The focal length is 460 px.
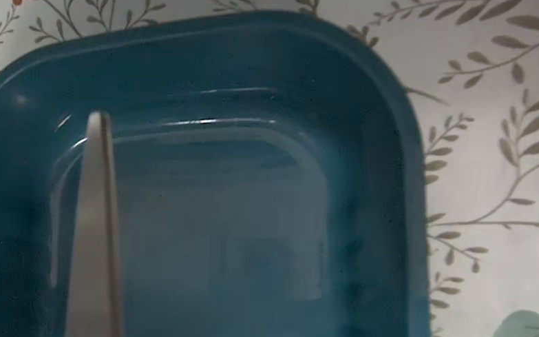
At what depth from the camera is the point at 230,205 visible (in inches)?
8.57

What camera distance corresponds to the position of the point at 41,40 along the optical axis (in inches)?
9.22

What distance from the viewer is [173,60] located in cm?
18.4

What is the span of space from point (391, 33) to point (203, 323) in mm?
140

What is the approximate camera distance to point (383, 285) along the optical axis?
0.573ft

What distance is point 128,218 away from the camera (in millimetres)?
216

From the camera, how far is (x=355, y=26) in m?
0.235

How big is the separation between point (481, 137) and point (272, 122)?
0.079 meters

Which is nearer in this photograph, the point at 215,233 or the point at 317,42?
the point at 317,42

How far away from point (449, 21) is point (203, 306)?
0.148 meters

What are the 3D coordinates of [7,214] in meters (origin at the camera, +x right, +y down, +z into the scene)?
(-0.114, 0.017, 0.185)

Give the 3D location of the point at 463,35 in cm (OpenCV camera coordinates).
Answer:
(7.0, -4.7, 23.4)

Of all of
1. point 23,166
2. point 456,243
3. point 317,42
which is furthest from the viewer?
point 456,243

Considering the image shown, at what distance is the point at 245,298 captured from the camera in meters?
0.211

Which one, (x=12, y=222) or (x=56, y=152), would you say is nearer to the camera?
(x=12, y=222)

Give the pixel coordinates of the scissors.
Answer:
(93, 297)

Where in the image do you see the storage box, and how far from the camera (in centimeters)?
(378,239), 18.0 centimeters

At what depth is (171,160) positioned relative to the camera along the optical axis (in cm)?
22.0

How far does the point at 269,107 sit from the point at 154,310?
0.324 ft
